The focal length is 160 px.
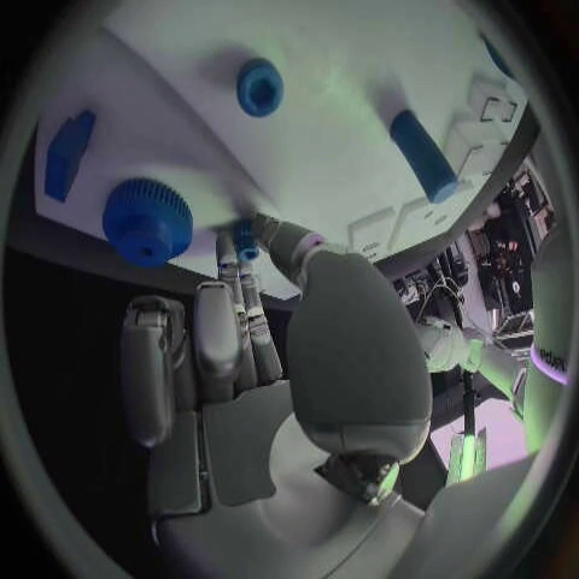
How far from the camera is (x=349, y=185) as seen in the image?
0.323ft

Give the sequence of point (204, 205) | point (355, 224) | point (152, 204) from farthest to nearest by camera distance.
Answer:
1. point (355, 224)
2. point (204, 205)
3. point (152, 204)

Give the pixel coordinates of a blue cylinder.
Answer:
[423,156]

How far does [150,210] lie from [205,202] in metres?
0.035

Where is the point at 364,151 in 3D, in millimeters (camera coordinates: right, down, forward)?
(44, -61, 72)

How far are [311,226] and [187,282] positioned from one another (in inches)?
6.43

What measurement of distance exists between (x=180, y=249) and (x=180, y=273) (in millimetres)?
81

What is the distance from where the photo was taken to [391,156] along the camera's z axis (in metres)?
0.077

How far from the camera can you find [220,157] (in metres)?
0.069

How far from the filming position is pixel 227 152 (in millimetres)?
68

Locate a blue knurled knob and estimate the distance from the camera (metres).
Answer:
(147, 220), 0.068 metres

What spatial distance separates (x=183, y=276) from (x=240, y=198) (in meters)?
0.128

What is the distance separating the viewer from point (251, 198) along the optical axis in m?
0.099

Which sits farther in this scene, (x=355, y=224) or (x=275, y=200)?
(x=355, y=224)

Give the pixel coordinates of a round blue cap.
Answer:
(259, 88)

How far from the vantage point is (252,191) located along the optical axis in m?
0.094

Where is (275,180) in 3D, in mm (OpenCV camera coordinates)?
(-6, -49, 84)

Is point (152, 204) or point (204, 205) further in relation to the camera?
point (204, 205)

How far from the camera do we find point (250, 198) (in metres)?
0.099

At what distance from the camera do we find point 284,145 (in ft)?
0.215
